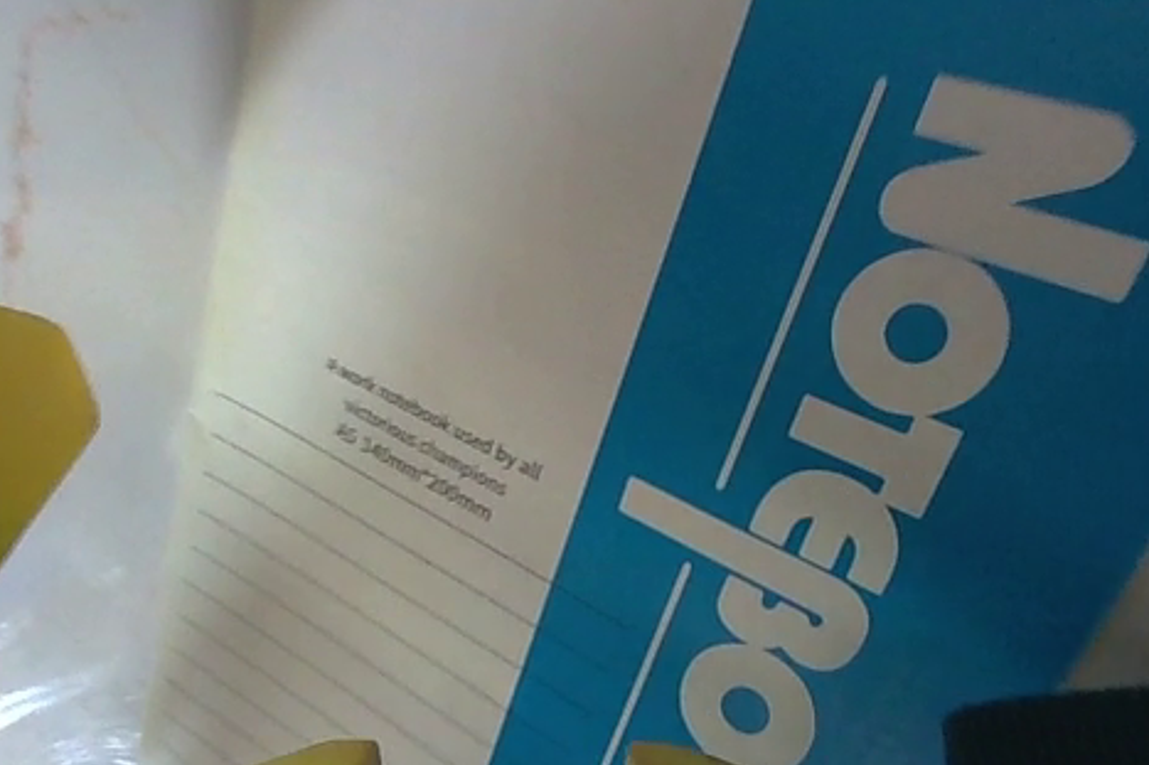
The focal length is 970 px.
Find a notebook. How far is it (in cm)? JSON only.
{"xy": [749, 291], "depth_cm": 12.1}
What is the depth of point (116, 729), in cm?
21.9
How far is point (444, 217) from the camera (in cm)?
14.4
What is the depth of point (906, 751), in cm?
12.2
